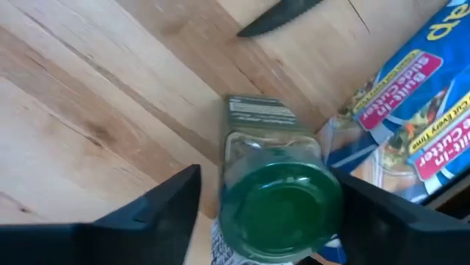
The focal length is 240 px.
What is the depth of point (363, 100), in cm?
16.7
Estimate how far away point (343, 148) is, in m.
0.155
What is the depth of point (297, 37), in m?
0.162
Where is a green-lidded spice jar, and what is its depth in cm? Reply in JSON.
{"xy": [280, 220], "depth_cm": 7.6}
